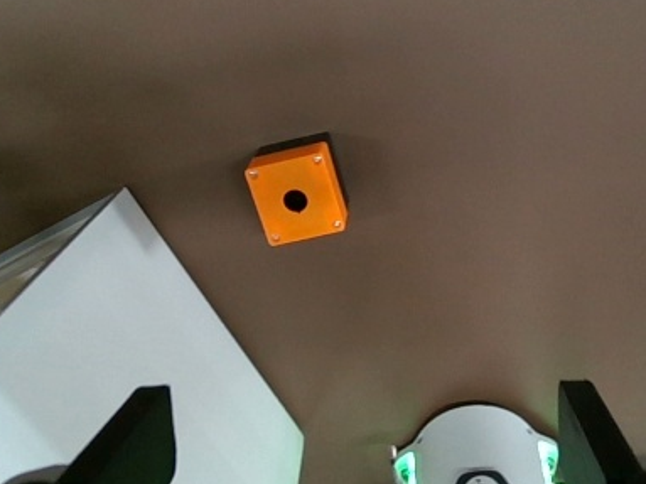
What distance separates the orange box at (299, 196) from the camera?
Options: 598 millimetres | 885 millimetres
598 millimetres
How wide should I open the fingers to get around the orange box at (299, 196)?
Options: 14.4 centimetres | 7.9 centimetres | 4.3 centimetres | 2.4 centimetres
7.9 centimetres
